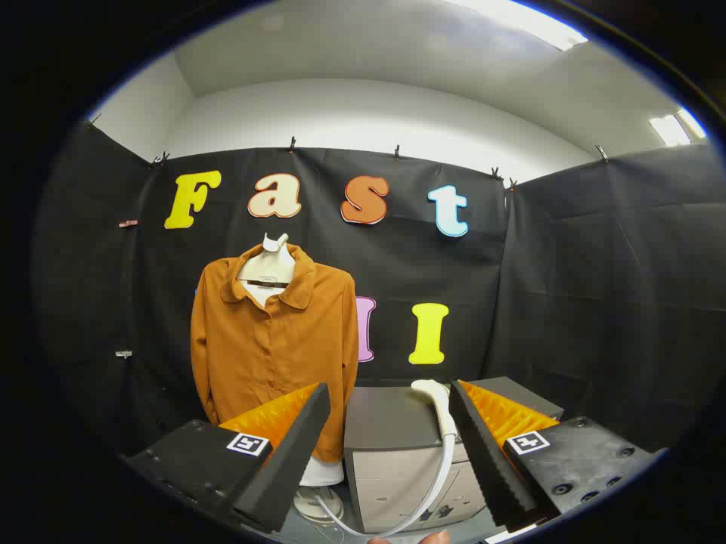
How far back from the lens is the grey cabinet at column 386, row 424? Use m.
0.448 metres from the camera.
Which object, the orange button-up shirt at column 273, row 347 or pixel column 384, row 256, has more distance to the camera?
It would be pixel column 384, row 256.
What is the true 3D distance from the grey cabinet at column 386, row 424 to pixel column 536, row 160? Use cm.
Best guess: 191.6 centimetres.
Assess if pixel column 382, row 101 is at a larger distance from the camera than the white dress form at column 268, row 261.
Yes.
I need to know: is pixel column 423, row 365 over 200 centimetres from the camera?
No.
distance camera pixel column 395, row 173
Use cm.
Its depth is about 106.5 centimetres.
